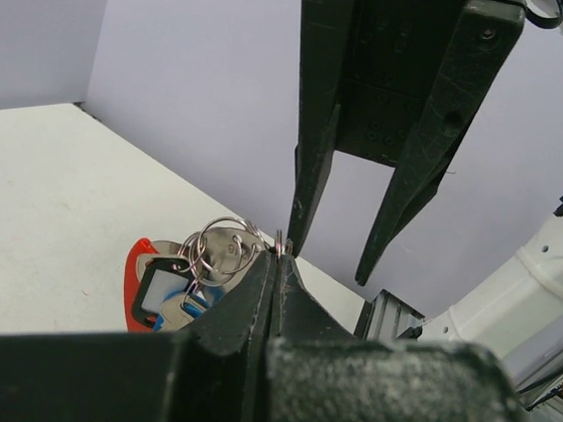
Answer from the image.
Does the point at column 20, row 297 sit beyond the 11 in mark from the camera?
Yep.
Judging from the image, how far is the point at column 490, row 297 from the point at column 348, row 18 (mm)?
319 mm.
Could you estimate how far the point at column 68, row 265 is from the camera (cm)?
48.0 cm.
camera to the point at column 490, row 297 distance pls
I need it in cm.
36.8 cm.
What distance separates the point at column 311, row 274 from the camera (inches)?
27.3 in.
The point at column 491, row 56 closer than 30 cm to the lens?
Yep.
